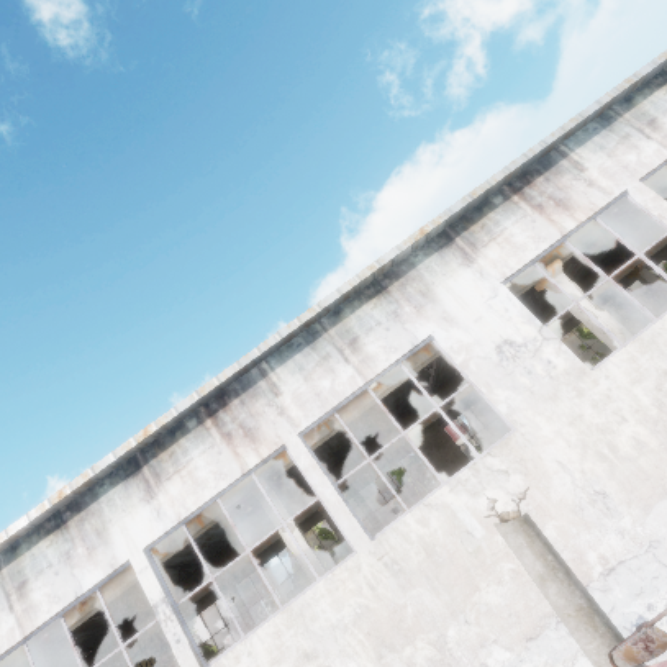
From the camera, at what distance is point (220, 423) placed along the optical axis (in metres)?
11.8

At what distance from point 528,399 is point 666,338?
307 cm

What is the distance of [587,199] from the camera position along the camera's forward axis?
12700 mm

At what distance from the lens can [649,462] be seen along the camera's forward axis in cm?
1062

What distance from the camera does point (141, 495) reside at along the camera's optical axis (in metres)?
11.4

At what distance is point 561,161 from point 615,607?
9.61m

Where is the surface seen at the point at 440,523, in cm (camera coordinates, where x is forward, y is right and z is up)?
(1062, 204, -374)

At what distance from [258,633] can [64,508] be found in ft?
16.8

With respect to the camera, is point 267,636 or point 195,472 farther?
point 195,472

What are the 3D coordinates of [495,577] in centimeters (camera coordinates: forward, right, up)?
(1021, 298, -456)

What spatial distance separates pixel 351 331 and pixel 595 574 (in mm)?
6549

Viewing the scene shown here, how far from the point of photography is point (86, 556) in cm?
1108

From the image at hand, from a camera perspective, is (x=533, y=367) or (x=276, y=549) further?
(x=276, y=549)

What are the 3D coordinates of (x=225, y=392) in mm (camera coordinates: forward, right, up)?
(12027, -2556, -1369)

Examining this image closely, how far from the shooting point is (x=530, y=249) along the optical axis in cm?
1241

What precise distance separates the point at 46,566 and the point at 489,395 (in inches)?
403

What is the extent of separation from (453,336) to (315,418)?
355 centimetres

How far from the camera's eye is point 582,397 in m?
11.2

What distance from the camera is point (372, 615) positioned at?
10.2 m

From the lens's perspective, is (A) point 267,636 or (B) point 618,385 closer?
(A) point 267,636

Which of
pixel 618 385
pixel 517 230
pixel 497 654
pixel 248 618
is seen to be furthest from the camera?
pixel 248 618

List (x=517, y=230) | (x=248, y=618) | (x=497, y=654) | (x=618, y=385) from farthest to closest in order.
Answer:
(x=248, y=618), (x=517, y=230), (x=618, y=385), (x=497, y=654)

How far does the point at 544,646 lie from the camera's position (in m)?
9.77
